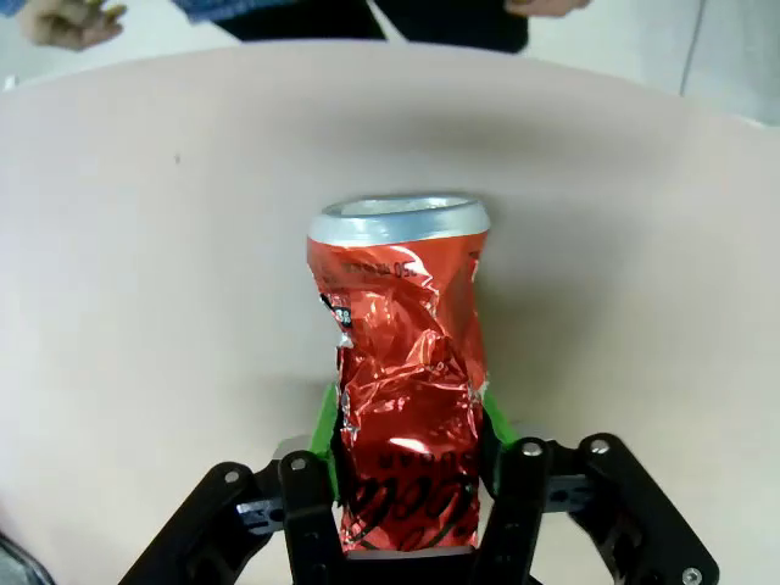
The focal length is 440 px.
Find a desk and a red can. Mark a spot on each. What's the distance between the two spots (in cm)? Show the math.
Desk: at (146, 305), depth ~ 14.0 cm
Red can: at (402, 390), depth ~ 10.9 cm
Offset across the image ~ 9.2 cm
Depth offset = 14.0 - 10.9 = 3.1 cm
Distance = sqrt(offset across the image**2 + depth offset**2) = sqrt(9.2**2 + 3.1**2) = 9.7 cm
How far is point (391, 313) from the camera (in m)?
0.109
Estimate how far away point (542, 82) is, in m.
0.112
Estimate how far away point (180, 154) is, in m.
0.127
